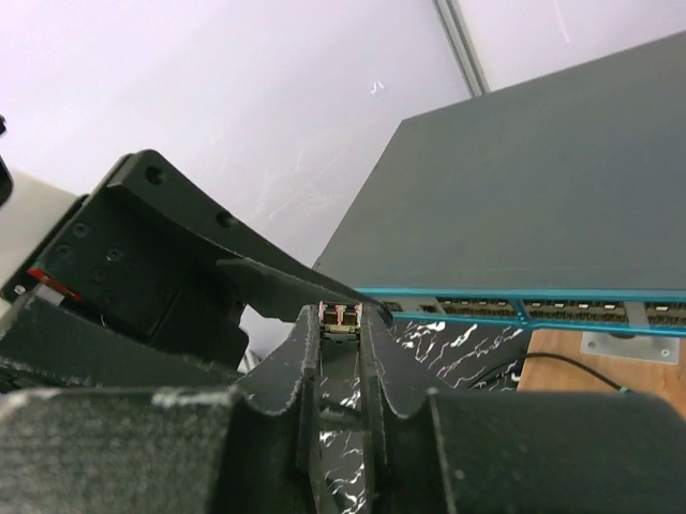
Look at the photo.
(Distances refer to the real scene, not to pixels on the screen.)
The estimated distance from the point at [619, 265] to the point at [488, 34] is 0.655 m.
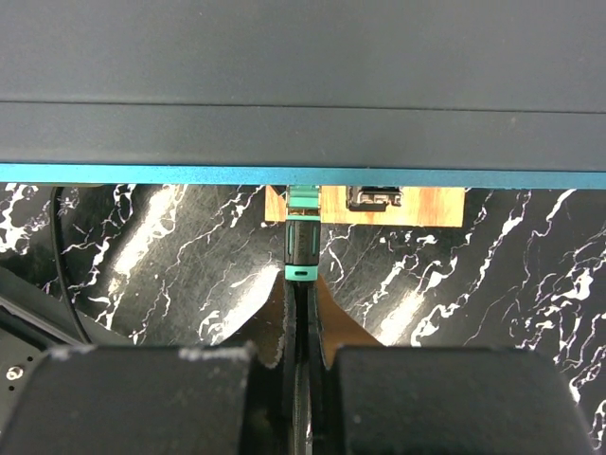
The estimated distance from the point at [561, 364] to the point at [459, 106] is 0.504 m.
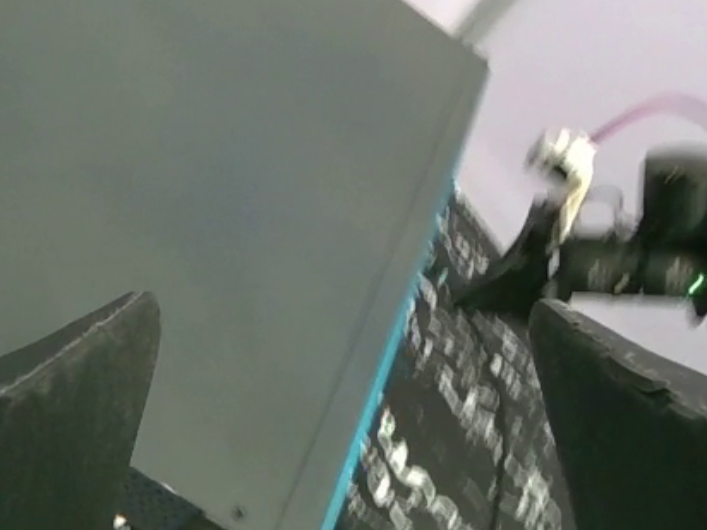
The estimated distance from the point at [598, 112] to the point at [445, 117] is 0.567 m.
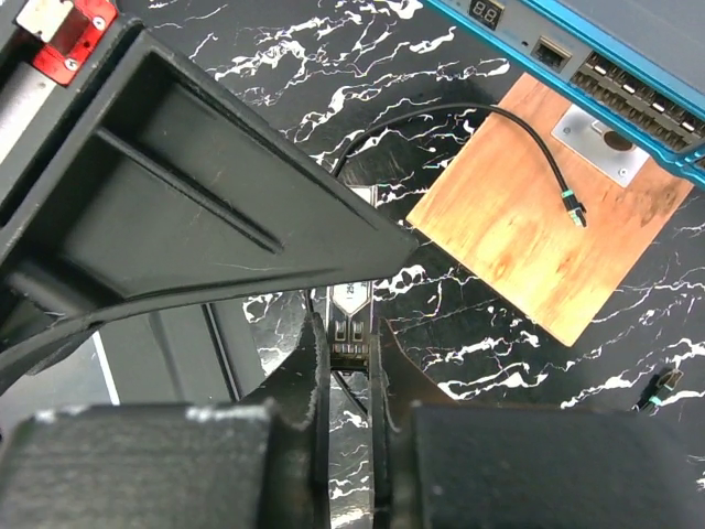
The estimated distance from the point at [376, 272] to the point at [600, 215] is 0.434 m.
